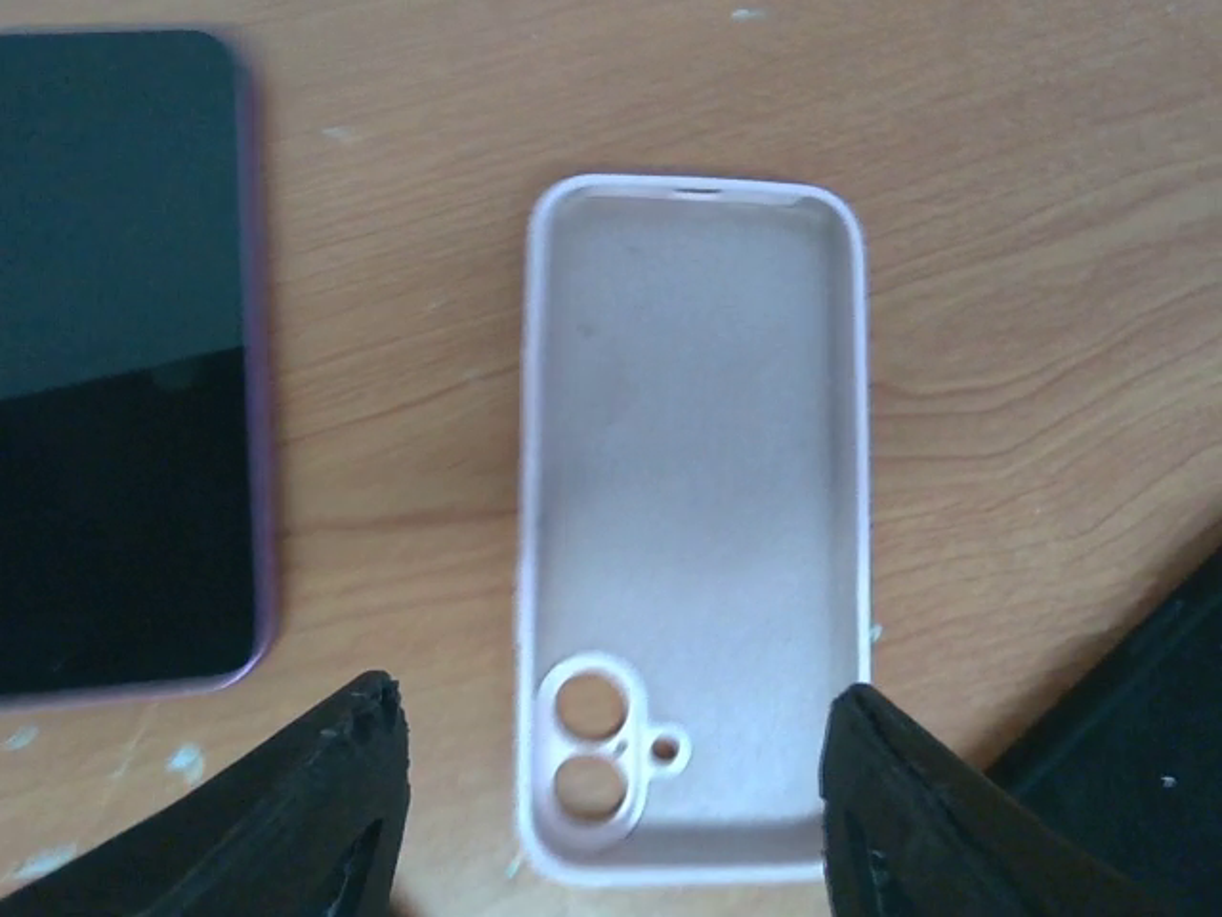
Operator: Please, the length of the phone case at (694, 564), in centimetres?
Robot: 16.0 centimetres
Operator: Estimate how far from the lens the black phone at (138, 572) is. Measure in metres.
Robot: 0.154 metres
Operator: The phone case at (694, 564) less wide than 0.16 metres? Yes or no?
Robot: yes
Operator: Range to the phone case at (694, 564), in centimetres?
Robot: 17.2 centimetres
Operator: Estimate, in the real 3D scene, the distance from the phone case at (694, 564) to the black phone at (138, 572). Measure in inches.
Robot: 4.7 inches
